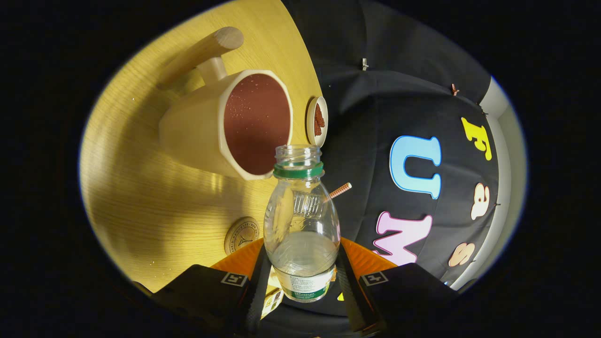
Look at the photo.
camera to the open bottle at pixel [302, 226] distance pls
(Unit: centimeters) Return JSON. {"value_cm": 9.4}
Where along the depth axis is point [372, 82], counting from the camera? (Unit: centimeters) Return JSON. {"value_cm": 68.3}
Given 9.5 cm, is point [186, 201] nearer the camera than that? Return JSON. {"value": false}
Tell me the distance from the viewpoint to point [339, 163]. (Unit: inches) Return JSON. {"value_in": 26.0}
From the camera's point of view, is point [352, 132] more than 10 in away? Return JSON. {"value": true}
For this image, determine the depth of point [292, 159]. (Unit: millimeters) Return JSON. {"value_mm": 89}
